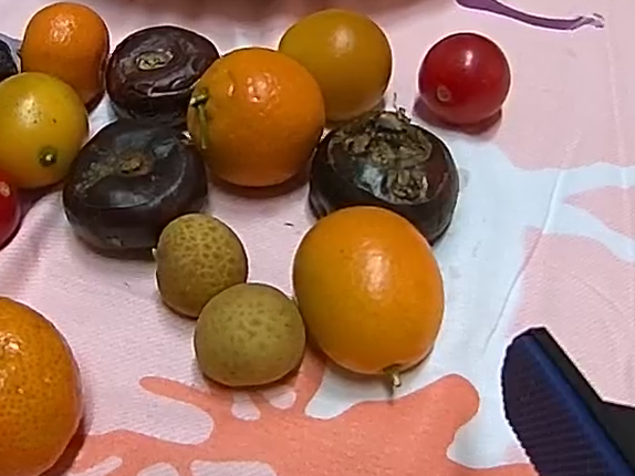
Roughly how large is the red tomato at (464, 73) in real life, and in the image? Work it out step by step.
Physical size ≈ 3.0 cm
Endpoints: (464, 33), (464, 125)
Apparent size = 125 - 33 = 92 px
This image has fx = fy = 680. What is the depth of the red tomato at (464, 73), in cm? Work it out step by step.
Distance from the camera = focal length · physical size / apparent size = 680 · 3.0 / 92 = 22.2 cm
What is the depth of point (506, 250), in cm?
17.9
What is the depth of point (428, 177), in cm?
17.7
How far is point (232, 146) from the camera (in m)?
0.188
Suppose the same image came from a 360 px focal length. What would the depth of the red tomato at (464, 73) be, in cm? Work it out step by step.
Distance from the camera = focal length · physical size / apparent size = 360 · 3.0 / 92 = 11.7 cm
